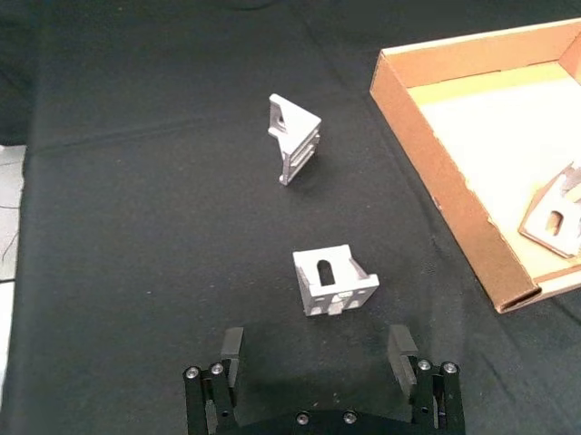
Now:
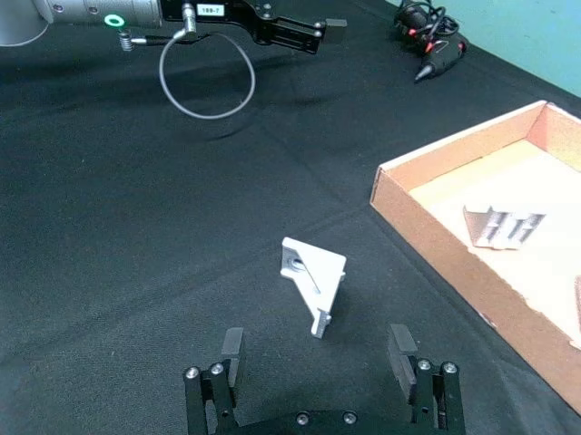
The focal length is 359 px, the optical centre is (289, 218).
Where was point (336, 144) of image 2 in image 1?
[357, 34]
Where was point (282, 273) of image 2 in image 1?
[270, 131]
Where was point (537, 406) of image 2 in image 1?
[450, 273]
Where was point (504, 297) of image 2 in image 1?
[452, 181]
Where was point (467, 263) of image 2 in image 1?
[432, 148]
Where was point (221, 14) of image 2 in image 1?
out of view
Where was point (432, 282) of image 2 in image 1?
[401, 166]
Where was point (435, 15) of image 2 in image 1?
out of view
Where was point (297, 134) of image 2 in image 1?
[322, 18]
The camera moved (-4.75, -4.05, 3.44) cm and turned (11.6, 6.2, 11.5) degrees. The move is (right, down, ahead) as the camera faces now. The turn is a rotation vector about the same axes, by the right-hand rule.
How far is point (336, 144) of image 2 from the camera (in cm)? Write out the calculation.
Same point in image 1: (357, 34)
Lens distortion: small
With the camera's turn undone = (357, 34) rotated by (-11.6, -6.2, -11.5) degrees = (286, 114)
Parallax in x = 286 - 336 = -50 px
Pixels from centre = 286 - 289 = -3 px
Depth = (focal length · move right - pixels from centre · move ahead) / parallax = (359 · (-4.75) - (-3) · 3.44) / (-50) = (-1705.25 - (-10.32)) / (-50) = -1694.93 / (-50) = 33.9 cm
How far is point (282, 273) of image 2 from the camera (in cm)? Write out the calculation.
Same point in image 1: (270, 131)
Lens distortion: small
With the camera's turn undone = (270, 131) rotated by (-11.6, -6.2, -11.5) degrees = (222, 214)
Parallax in x = 222 - 282 = -60 px
Pixels from centre = 222 - 289 = -67 px
Depth = (focal length · move right - pixels from centre · move ahead) / parallax = (359 · (-4.75) - (-67) · 3.44) / (-60) = (-1705.25 - (-230.48)) / (-60) = -1474.77 / (-60) = 24.6 cm
